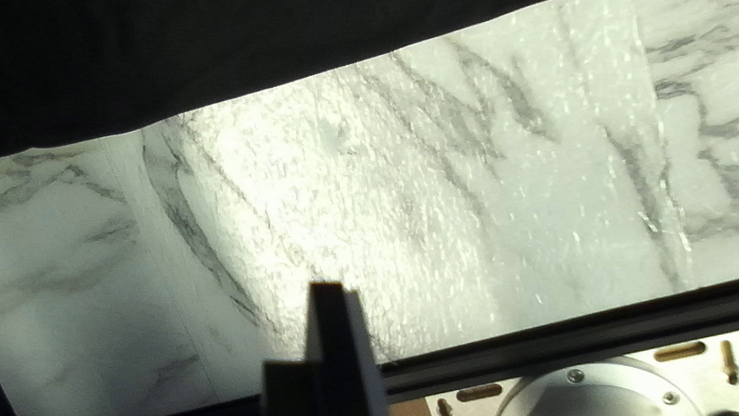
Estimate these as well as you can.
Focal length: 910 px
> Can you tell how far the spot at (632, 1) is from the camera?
It's roughly 50 cm from the lens.
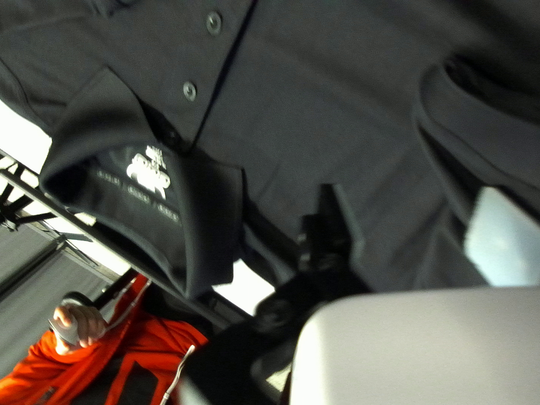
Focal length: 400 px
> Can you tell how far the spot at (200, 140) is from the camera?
It's roughly 28 cm from the lens.
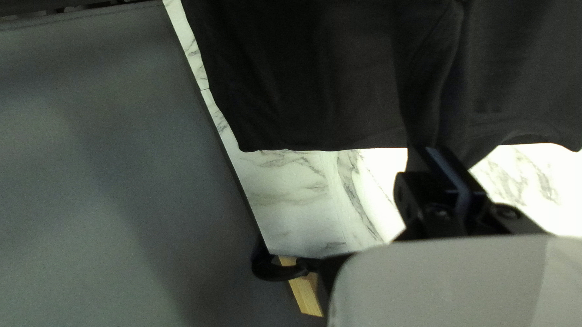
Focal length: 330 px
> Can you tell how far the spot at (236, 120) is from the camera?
It's roughly 46 cm from the lens.
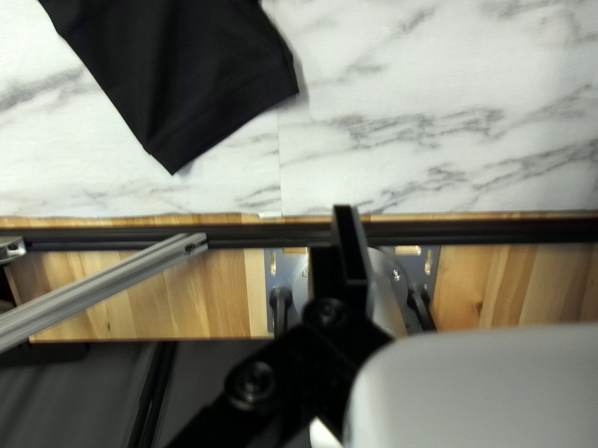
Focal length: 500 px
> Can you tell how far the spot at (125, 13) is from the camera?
It's roughly 41 cm from the lens.
